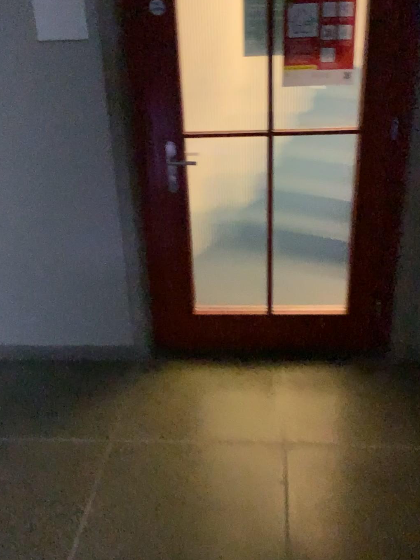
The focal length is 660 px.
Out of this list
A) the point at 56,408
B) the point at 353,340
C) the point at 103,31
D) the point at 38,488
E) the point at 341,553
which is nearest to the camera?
the point at 341,553

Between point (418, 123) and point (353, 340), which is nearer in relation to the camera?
point (418, 123)

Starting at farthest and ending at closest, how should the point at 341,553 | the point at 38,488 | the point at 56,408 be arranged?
the point at 56,408
the point at 38,488
the point at 341,553

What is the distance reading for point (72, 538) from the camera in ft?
7.44

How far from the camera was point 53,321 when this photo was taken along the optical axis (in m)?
3.30

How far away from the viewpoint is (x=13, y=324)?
3.32m

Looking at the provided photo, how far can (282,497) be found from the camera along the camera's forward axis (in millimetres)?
2393

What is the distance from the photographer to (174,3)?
3.00 metres

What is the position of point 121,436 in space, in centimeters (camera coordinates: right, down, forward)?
(-37, 66, 276)

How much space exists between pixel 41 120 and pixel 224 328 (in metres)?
1.29

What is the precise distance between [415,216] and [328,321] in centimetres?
68

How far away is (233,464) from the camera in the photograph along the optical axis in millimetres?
2571

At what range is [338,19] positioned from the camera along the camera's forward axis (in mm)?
2633

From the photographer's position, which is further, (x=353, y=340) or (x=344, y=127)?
(x=353, y=340)

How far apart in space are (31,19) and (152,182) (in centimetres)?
83

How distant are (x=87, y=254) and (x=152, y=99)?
0.78 metres

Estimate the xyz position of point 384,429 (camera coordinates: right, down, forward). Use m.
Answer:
(0.73, 0.62, 2.72)

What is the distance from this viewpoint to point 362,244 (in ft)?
9.98

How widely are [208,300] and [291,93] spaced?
53.9 inches

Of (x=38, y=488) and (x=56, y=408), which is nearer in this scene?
(x=38, y=488)

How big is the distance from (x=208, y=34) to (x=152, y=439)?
240 centimetres

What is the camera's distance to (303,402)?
9.61 ft

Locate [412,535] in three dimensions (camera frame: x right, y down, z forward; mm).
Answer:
(688, 867, 2215)
